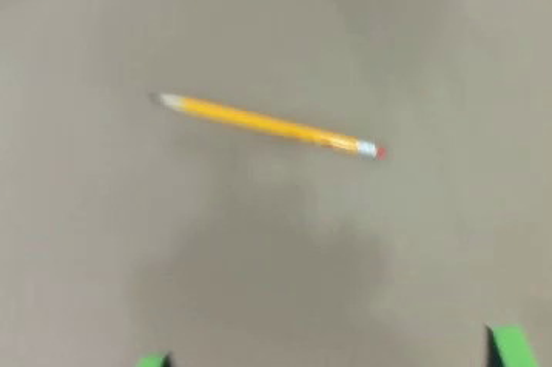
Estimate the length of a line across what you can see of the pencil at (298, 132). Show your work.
Real size ≈ 15.6 cm
Edges: (160, 99), (385, 153)
Size in pixels = √((385 - 160)² + (153 - 99)²) = 231 px
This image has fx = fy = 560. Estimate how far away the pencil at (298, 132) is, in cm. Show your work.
Depth = focal length × real size / size in pixels = 560 × 15.6 / 231 = 37.8 cm
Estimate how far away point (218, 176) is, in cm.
36.9
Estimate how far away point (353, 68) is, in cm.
37.1
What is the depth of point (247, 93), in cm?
36.7
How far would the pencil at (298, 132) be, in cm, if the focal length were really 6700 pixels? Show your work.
Depth = focal length × real size / size in pixels = 6700 × 15.6 / 231 = 452.5 cm
